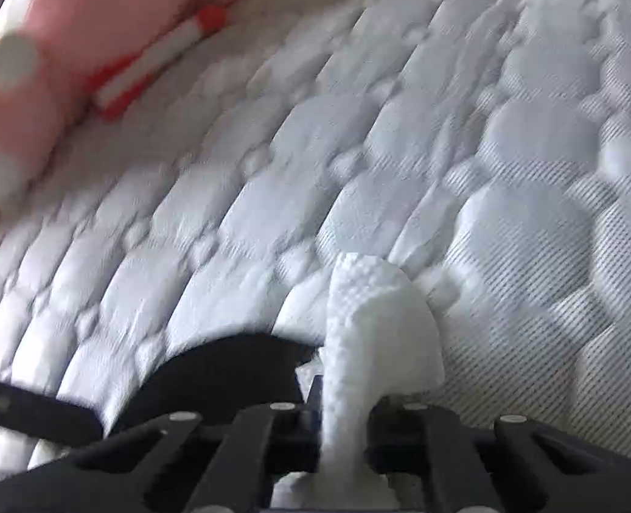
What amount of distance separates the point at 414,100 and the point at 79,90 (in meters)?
0.35

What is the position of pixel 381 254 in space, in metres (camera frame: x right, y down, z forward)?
(0.030, -0.001, 0.210)

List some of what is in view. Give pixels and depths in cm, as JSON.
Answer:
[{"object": "pink plush toy", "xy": [87, 28], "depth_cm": 36.6}, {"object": "white paper towel", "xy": [375, 324], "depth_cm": 11.8}]

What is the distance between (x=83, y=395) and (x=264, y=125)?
21.1 cm

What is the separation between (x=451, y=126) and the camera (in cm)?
24.1

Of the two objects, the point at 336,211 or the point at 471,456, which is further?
the point at 336,211

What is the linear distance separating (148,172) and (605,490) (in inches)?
13.58

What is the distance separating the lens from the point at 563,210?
0.19 metres

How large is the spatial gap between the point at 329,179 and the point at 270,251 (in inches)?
2.08

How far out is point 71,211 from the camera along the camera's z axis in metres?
0.35

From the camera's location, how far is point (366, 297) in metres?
0.12

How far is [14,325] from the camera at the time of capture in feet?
0.97

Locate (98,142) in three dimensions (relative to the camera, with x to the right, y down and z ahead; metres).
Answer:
(-0.214, -0.113, 0.401)

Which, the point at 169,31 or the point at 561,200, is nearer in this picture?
the point at 561,200

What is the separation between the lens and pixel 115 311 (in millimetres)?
260

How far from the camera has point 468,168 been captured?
0.22 m

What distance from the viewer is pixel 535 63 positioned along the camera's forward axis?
24.9 centimetres

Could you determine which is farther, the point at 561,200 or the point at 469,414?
the point at 561,200
